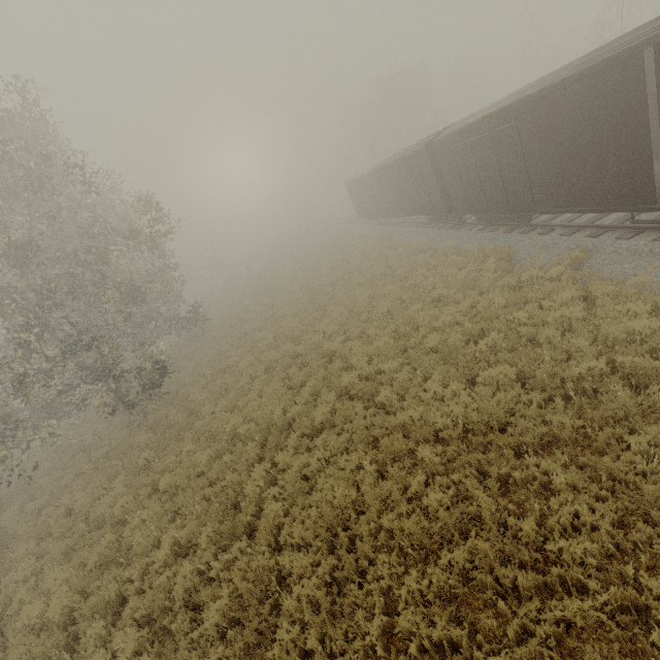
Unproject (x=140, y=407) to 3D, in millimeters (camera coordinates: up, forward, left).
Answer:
(-4254, 18031, 10340)

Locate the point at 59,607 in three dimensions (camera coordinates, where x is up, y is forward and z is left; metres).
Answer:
(-6.39, 7.59, 6.22)

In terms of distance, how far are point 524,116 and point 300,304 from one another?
13625mm

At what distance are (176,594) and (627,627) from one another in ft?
23.8

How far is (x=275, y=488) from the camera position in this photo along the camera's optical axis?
310 inches

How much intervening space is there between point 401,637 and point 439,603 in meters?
0.79

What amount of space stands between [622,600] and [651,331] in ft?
17.9

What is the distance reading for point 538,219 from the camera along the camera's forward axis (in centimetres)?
1435

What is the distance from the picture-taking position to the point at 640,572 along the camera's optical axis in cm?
407

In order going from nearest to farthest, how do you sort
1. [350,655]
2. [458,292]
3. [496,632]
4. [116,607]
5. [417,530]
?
[496,632], [350,655], [417,530], [116,607], [458,292]

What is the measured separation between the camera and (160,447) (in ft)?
40.3

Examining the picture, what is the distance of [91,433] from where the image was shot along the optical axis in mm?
17812

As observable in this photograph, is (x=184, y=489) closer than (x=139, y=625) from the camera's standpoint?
No

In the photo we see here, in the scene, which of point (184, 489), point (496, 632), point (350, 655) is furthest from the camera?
point (184, 489)

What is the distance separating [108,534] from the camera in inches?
355

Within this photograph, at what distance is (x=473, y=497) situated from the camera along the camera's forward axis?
572 cm

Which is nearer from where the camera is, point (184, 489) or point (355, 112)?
point (184, 489)

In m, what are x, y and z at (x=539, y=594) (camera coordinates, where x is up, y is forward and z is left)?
(-3.60, 4.49, -2.86)

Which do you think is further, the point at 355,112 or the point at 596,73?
the point at 355,112

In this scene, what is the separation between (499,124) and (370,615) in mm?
14047
